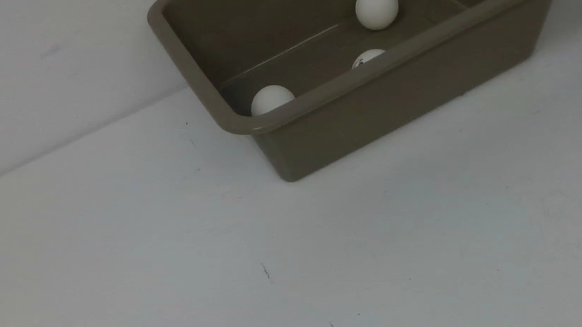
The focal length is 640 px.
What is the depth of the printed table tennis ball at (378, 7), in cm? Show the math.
True size ≈ 3.9 cm
Endpoints: (355, 7), (398, 7)
Apparent size = 398 − 355 = 43 px
Distance from the camera = focal length × true size ÷ apparent size = 640 × 3.9 ÷ 43 = 58.0 cm
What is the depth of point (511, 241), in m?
0.428
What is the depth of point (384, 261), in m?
0.441
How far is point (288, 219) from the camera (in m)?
0.486
